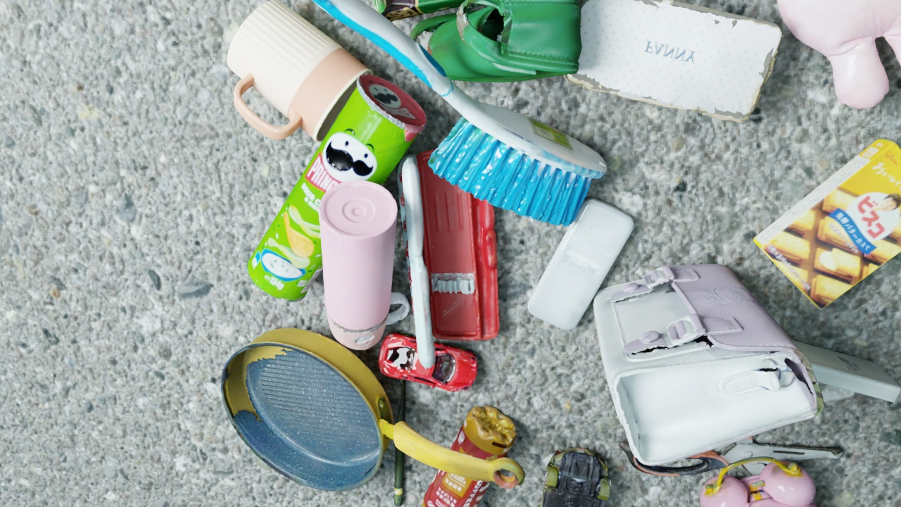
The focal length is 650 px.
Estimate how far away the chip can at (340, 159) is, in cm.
61.5
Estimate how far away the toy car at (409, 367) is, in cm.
69.0
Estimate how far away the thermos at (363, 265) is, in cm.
61.4
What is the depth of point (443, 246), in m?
0.57
